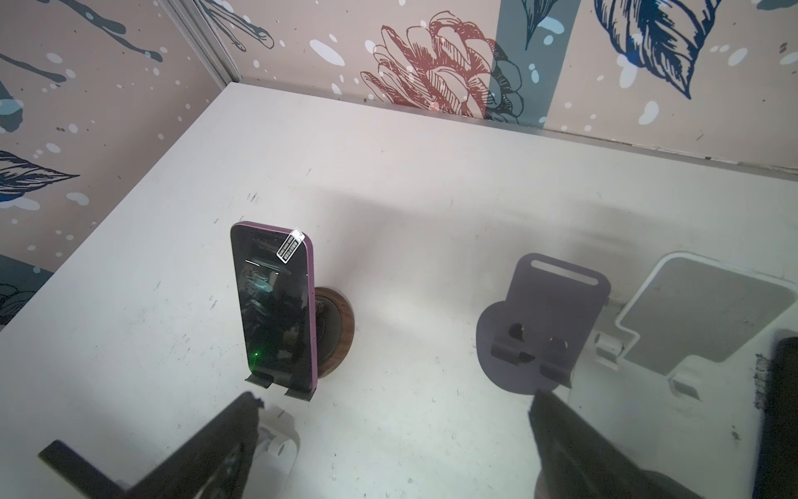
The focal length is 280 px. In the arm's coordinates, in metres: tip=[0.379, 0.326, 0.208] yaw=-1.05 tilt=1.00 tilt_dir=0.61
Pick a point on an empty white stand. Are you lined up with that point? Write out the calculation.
Empty white stand: pixel (699, 319)
Where the gripper would land if it went straight down: (426, 416)
Offset right in the picture ≈ 0.184 m
Offset up in the picture ≈ 0.051 m
Picture right, in the arm's axes = (cos(yaw), sin(yaw)) = (cos(-1.05), sin(-1.05)) = (0.498, -0.867)
Picture up, in the arm's axes = (-sin(yaw), cos(yaw)) = (0.867, 0.498)
Move = offset right × picture right + offset up × picture up = 0.184 × (0.498, -0.867) + 0.051 × (0.867, 0.498) = (0.136, -0.134) m
Goal = tip + move = (0.379, 0.326) + (0.136, -0.134) = (0.515, 0.192) m
Length of the move = √(0.136² + (-0.134)²) = 0.191 m
Lined up (within 0.02 m)? 0.191 ≥ 0.02, so no
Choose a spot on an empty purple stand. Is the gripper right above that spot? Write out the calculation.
Empty purple stand: pixel (548, 311)
Where the gripper would land if it went straight down: (426, 416)
Offset right in the picture ≈ 0.096 m
Offset up in the picture ≈ 0.063 m
Picture right, in the arm's axes = (cos(yaw), sin(yaw)) = (cos(-1.05), sin(-1.05)) = (0.498, -0.867)
Picture up, in the arm's axes = (-sin(yaw), cos(yaw)) = (0.867, 0.498)
Move = offset right × picture right + offset up × picture up = 0.096 × (0.498, -0.867) + 0.063 × (0.867, 0.498) = (0.102, -0.052) m
Goal = tip + move = (0.379, 0.326) + (0.102, -0.052) = (0.481, 0.274) m
Length of the move = √(0.102² + (-0.052)²) = 0.114 m
Lined up (within 0.02 m)? 0.114 ≥ 0.02, so no
